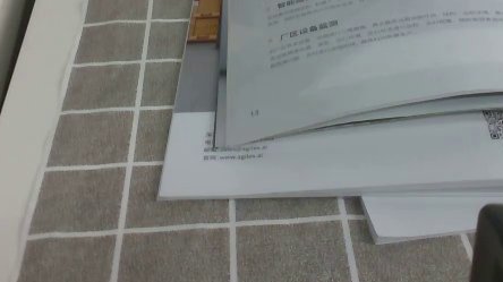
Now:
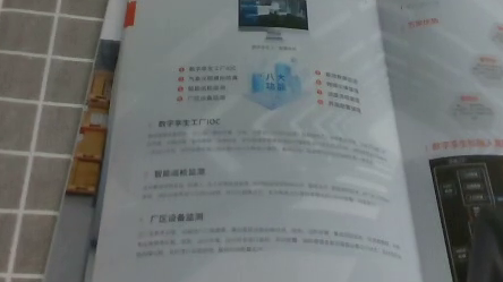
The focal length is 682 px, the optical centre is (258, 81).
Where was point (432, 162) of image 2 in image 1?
out of view
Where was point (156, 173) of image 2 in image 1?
[280, 5]
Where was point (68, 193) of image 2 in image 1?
[189, 42]
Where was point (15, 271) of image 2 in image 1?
[143, 105]
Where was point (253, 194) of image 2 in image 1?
out of view
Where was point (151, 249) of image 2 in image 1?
[285, 59]
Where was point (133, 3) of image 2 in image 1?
out of view
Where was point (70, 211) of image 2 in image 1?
[194, 55]
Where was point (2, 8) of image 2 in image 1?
out of view
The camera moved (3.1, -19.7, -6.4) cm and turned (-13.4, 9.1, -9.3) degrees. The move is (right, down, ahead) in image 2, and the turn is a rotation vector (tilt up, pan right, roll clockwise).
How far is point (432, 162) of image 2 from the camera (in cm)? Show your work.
In image 1: out of view, so can't triangulate
Depth ≈ 48.2 cm
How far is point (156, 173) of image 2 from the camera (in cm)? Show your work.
In image 1: (280, 5)
Lens distortion: small
Without the rotation = (280, 5) rotated by (13.4, -9.1, 9.3) degrees = (196, -169)
Shift in y = -169 - 173 = -342 px
Pixels from centre = -169 - 81 = -250 px
Depth = (focal length × move down - pixels from centre × move ahead) / shift = (682 × (-19.7) - (-250) × (-6.4)) / (-342) = (-13435.4 - 1600) / (-342) = -15035.4 / (-342) = 44.0 cm
